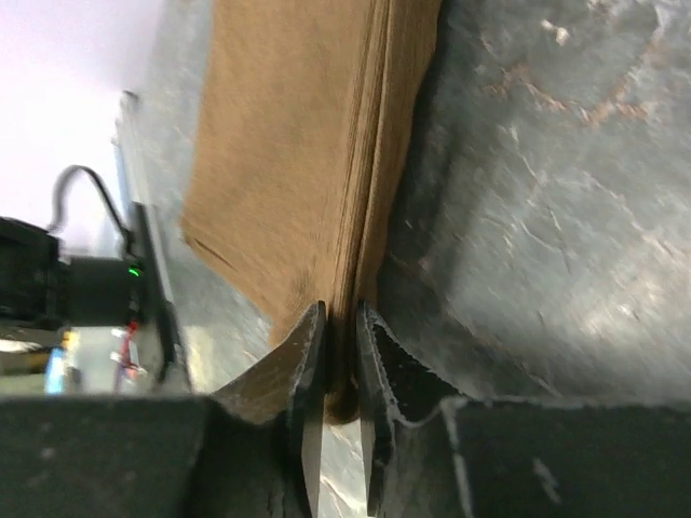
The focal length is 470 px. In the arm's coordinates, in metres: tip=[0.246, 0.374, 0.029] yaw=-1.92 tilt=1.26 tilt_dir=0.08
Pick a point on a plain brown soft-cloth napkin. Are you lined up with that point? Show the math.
Plain brown soft-cloth napkin: at (319, 62)
Where the gripper would land, going straight down: (341, 313)
Error right in the image ≈ -0.038 m
Error up in the image ≈ 0.113 m
Image right, in the arm's axes = (cos(yaw), sin(yaw)) = (cos(-1.92), sin(-1.92)) = (-0.342, -0.940)
Image up, in the arm's axes = (-sin(yaw), cos(yaw)) = (0.940, -0.342)
Move = error right × image right + error up × image up = -0.038 × (-0.342, -0.940) + 0.113 × (0.940, -0.342) = (0.119, -0.003) m
Target = tip + move = (0.246, 0.374) + (0.119, -0.003) = (0.365, 0.371) m
Distance to move = √(0.119² + (-0.003)²) = 0.119 m
Lined up (within 0.02 m)? 0.119 ≥ 0.02, so no
